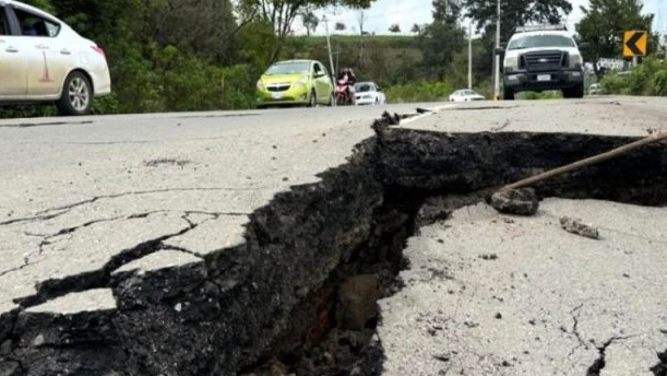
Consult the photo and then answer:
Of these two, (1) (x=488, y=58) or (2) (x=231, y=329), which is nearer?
(2) (x=231, y=329)

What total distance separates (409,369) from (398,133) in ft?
8.64

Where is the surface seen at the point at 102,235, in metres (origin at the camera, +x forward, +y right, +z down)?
(2.53, -0.84, 0.17)

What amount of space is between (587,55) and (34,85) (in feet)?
161

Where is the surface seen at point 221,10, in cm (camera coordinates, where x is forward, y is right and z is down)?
(2744, -435, -683)

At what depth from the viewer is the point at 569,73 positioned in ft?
52.0

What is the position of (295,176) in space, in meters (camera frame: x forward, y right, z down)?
(3.54, -0.19, -0.06)

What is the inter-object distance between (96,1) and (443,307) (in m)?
16.0

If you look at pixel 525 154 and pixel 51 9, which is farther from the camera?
pixel 51 9

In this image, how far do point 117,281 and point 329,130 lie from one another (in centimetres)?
346

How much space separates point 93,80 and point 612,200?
8.11 metres

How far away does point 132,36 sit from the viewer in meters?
20.9

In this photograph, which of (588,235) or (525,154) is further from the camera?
(525,154)

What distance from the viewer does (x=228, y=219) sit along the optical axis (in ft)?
8.95

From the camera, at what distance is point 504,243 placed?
3641 mm

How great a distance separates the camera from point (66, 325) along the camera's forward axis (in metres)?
1.82

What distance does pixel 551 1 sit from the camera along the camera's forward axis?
222 ft

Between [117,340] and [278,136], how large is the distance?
369cm

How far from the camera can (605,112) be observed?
6.73 meters

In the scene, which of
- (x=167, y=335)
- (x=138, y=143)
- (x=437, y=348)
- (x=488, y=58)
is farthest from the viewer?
(x=488, y=58)

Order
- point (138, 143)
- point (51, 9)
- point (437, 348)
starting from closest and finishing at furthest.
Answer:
point (437, 348), point (138, 143), point (51, 9)

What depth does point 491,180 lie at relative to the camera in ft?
15.2

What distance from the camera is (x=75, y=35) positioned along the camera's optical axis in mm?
10605
